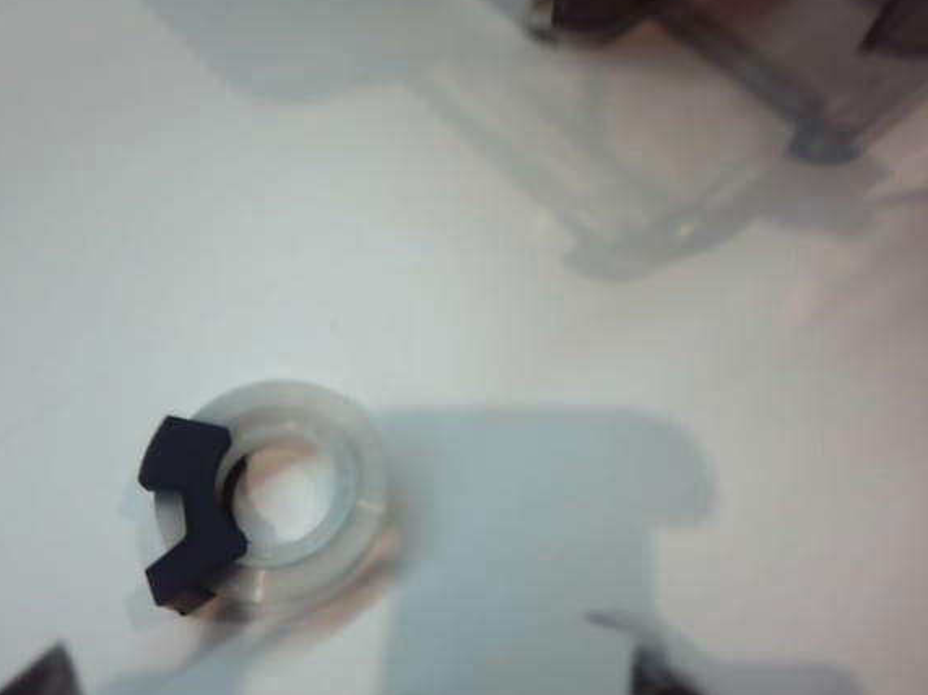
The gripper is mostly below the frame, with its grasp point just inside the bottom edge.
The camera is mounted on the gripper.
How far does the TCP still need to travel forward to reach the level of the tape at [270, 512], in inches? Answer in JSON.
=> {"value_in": 2.7}
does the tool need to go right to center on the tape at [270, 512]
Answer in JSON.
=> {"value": false}
